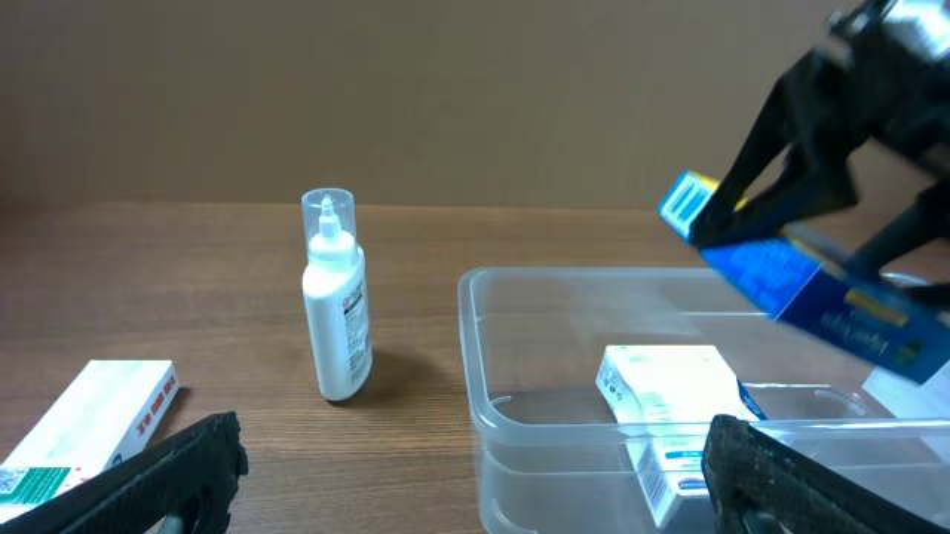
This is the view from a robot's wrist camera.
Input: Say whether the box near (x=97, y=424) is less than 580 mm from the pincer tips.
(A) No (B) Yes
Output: (B) Yes
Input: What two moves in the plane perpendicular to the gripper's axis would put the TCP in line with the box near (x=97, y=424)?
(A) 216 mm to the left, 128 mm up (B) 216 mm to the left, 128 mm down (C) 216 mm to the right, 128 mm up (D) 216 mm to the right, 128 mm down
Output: (B) 216 mm to the left, 128 mm down
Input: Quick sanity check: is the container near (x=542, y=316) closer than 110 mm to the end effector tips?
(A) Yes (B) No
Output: (B) No
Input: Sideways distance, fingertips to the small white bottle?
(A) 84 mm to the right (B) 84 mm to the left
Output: (B) 84 mm to the left
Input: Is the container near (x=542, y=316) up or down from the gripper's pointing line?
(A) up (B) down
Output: (B) down
